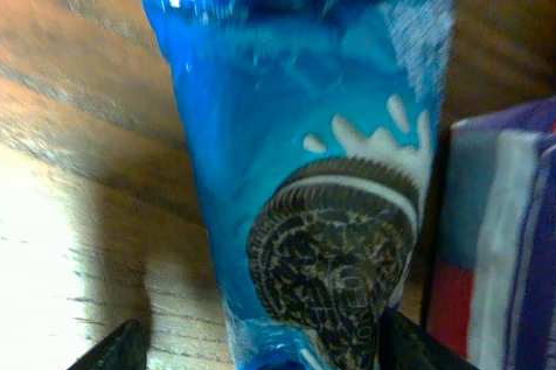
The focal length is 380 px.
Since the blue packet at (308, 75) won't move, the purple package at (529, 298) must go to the left in the image to meet it.
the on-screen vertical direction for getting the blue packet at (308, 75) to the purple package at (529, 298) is down
